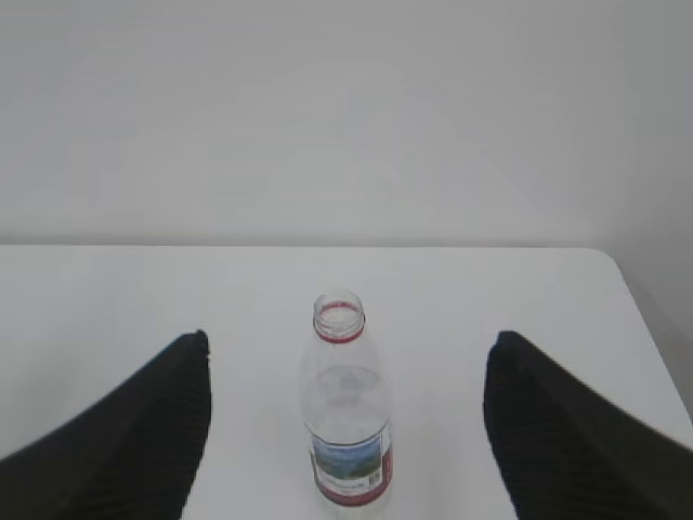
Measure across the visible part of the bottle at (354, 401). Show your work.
Actual span: about 5.8 cm
Endpoints: (303, 403), (390, 400)
Apparent span = sqrt((390 - 303)^2 + (403 - 400)^2) = 87 px
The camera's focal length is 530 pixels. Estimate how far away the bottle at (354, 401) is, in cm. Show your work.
Depth = focal length * actual span / apparent span = 530 * 5.8 / 87 = 35.3 cm
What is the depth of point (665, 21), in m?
0.495
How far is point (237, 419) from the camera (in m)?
0.487
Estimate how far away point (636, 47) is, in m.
0.511
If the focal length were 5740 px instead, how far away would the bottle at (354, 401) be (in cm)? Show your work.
Depth = focal length * actual span / apparent span = 5740 * 5.8 / 87 = 382.7 cm
